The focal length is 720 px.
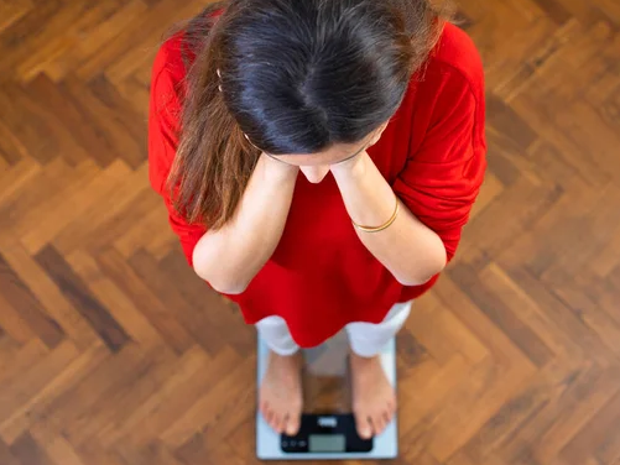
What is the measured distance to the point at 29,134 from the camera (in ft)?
5.36

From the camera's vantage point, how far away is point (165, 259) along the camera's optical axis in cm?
157

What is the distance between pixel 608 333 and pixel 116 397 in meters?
1.04

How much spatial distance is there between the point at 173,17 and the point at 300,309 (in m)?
0.99

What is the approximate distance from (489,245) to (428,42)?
943 millimetres

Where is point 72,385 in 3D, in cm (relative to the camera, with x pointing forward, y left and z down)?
(152, 50, 32)

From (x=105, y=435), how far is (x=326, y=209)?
3.09 feet

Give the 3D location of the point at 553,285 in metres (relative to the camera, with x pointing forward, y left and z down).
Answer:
(1.54, -0.52, 0.11)

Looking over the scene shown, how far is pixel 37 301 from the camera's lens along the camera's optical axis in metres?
1.56

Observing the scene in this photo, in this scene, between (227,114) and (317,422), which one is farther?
(317,422)

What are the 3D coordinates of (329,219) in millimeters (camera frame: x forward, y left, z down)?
(809, -22, -15)

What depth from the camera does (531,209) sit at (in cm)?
157

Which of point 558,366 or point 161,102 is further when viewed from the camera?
point 558,366

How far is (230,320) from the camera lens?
1545 mm

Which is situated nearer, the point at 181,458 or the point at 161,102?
the point at 161,102

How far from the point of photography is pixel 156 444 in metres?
1.49

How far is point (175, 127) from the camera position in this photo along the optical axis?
0.75 metres

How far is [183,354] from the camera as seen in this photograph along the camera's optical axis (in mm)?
1534

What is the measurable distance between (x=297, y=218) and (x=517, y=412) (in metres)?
0.90

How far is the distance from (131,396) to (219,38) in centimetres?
109

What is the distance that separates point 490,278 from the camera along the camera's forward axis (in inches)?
60.7
